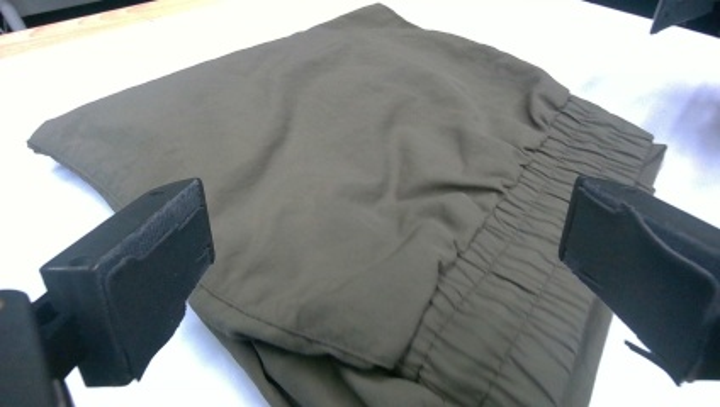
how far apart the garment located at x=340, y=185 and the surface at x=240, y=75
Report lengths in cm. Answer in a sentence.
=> The distance from the garment located at x=340, y=185 to the surface at x=240, y=75 is 11 centimetres.
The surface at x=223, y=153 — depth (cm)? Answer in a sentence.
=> The estimated depth of the surface at x=223, y=153 from the camera is 19 centimetres.
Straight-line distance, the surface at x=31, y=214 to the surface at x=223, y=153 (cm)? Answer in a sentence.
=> The distance from the surface at x=31, y=214 to the surface at x=223, y=153 is 10 centimetres.
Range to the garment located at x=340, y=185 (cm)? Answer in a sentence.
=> The camera's distance to the garment located at x=340, y=185 comes out to 19 centimetres.
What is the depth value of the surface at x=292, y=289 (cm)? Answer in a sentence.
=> The surface at x=292, y=289 has a depth from the camera of 14 centimetres.
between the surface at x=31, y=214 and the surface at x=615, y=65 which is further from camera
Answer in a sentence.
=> Comparing the surface at x=615, y=65 and the surface at x=31, y=214, the more distant object is the surface at x=615, y=65.
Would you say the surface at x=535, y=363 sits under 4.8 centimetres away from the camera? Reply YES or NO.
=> NO
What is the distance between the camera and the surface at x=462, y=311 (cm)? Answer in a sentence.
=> The z-distance from the camera to the surface at x=462, y=311 is 13 centimetres.
